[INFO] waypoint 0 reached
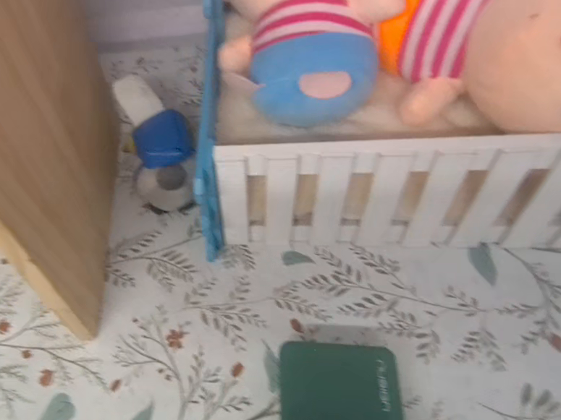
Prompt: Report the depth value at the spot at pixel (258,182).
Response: roughly 12.8 inches

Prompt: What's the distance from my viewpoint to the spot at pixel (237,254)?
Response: roughly 15.0 inches

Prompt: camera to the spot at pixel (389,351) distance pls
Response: roughly 12.7 inches

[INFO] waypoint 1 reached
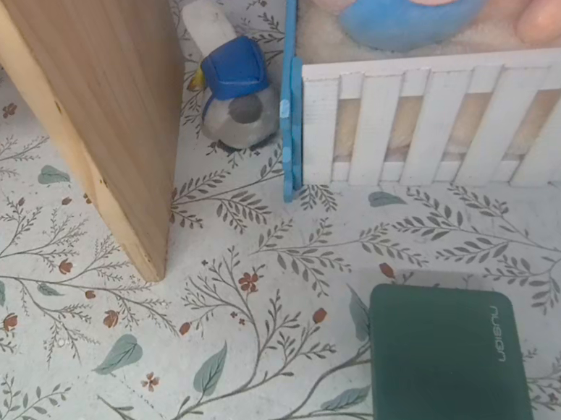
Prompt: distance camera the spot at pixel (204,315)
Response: roughly 12.6 inches

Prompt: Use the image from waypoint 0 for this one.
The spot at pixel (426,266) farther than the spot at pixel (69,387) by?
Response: roughly 2.4 inches

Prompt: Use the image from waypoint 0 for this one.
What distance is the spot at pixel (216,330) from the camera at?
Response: roughly 13.8 inches

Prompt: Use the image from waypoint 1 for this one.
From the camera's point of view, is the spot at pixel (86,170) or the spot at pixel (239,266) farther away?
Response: the spot at pixel (239,266)

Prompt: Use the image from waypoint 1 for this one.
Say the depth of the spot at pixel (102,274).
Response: roughly 13.1 inches

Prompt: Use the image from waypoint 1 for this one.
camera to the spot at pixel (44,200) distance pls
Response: roughly 14.4 inches

